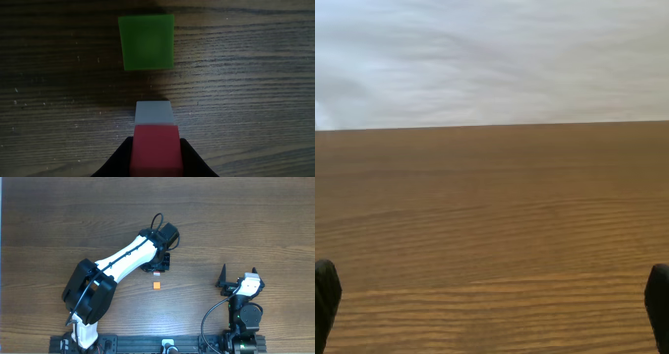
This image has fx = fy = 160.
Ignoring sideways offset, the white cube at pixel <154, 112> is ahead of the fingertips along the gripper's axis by 2.0 cm.
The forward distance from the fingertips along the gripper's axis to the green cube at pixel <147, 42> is 0.8 cm.
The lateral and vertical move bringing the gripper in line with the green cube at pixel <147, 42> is 0.4 cm to the left and 6.1 cm up.
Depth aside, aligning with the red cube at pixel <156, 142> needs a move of 0.1 cm to the right and 1.2 cm up.
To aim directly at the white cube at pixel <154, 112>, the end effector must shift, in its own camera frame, up.
